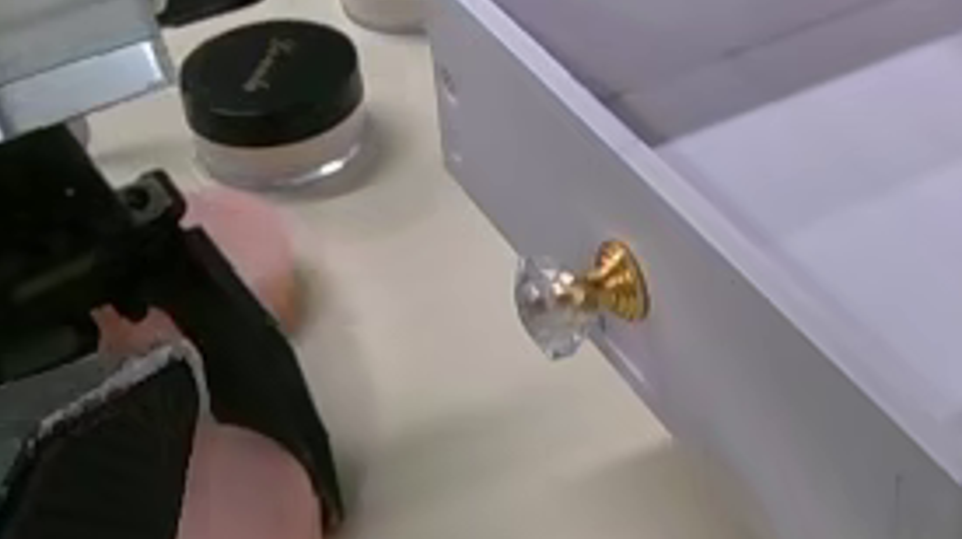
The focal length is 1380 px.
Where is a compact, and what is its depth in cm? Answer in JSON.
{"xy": [271, 92], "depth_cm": 38.6}
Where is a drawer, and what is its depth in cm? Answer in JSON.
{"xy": [900, 162], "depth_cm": 25.9}
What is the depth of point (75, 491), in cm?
7.7
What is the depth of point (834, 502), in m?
0.177
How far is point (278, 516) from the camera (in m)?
0.285
